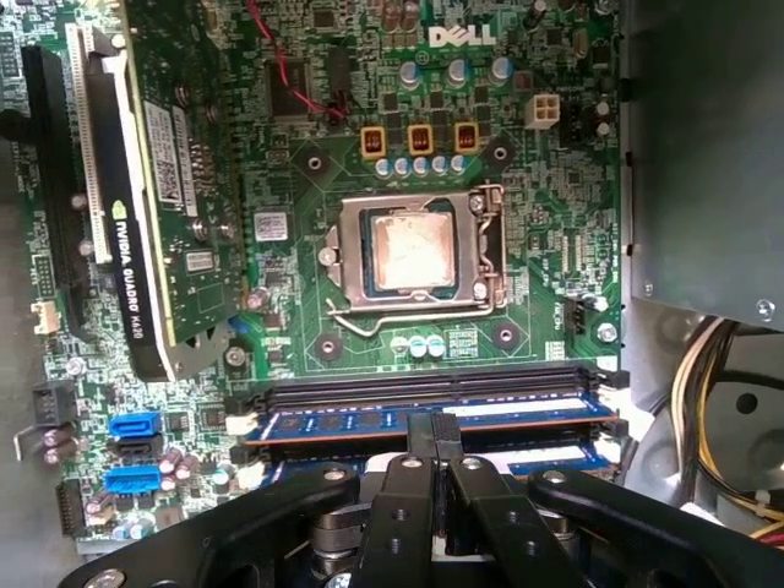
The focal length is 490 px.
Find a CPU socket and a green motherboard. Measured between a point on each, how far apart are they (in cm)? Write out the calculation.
CPU socket: pixel (409, 254), depth ≈ 19.5 cm
Green motherboard: pixel (380, 190), depth ≈ 19.5 cm
Offset across the image ≈ 2.8 cm
Depth offset = 19.5 − 19.5 = 0.0 cm
Straight-line distance = √(offset across the image² + depth offset²) = √(2.8² + 0.0²) = 2.8 cm
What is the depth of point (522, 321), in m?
0.205
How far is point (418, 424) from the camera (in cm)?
16.3
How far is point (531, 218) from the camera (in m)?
0.200
